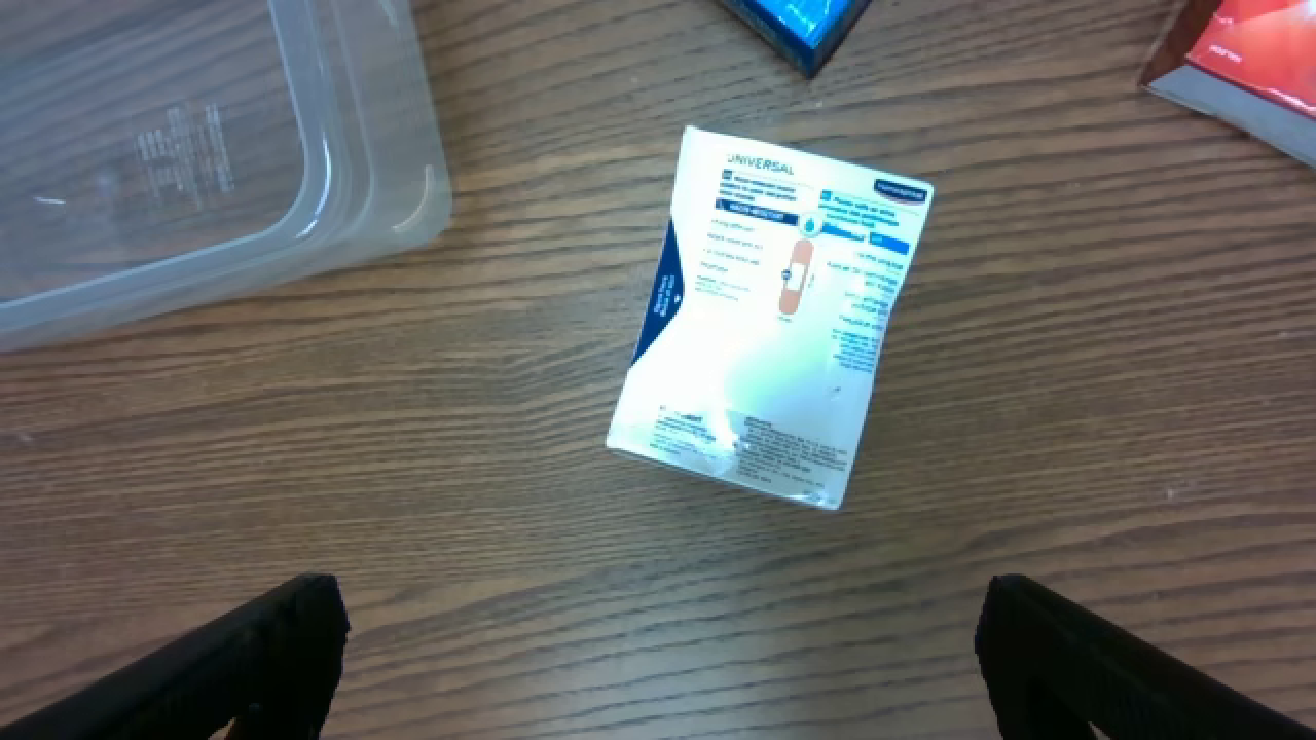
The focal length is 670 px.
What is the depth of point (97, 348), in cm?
29.2
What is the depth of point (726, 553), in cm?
26.2
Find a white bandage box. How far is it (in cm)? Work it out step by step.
Pixel: (772, 309)
Endpoints: (727, 480), (810, 155)
Size in the image = √((810 - 727)² + (480 - 155)²) = 335 px
Physical size ≈ 10.6 cm
Depth = focal length · physical size / size in the image = 670 · 10.6 / 335 = 21.2 cm
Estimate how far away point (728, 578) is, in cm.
26.3
